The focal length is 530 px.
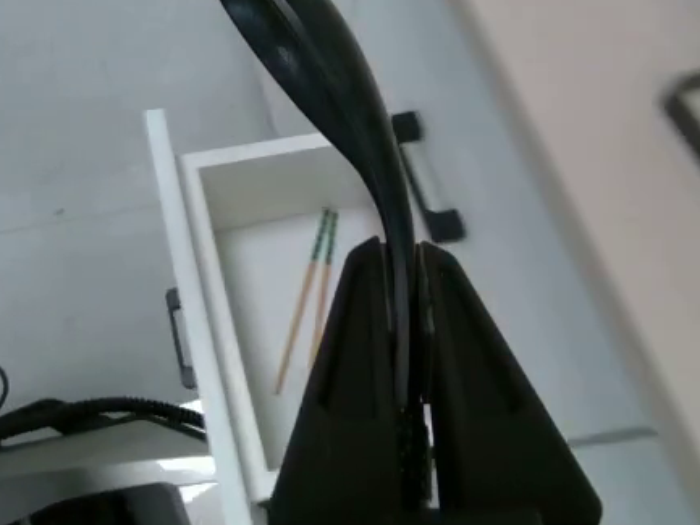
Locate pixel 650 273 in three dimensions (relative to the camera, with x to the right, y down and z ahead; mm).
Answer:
(117, 4, 203)

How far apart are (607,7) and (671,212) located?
0.112m

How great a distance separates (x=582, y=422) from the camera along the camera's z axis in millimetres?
280

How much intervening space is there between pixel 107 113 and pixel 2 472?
2.370 ft

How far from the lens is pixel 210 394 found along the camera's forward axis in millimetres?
395

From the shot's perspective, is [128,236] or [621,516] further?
[128,236]

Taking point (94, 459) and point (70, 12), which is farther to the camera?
point (70, 12)

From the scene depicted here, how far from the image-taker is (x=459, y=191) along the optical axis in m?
0.353

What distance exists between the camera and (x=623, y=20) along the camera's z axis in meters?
0.253

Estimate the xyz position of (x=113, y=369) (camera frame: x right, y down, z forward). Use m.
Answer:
(-0.399, 0.181, 0.898)

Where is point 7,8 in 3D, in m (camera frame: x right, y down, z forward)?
(-0.749, -0.555, 1.177)

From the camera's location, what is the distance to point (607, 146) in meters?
0.223

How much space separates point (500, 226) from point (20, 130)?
1086 mm

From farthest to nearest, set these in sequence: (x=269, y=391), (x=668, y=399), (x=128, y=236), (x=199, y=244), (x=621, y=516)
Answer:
(x=128, y=236)
(x=269, y=391)
(x=199, y=244)
(x=621, y=516)
(x=668, y=399)

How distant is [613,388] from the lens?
24.8 cm

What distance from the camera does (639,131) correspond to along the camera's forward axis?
8.95 inches

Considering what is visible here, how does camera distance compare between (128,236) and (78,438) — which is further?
(128,236)

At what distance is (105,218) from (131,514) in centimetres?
56.9

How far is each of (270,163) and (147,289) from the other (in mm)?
513

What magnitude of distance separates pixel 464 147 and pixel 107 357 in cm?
78.8

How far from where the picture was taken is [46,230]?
38.94 inches

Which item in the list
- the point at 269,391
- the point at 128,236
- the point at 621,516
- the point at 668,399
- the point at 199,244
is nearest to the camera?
the point at 668,399

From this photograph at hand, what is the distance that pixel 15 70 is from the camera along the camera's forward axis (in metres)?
1.118
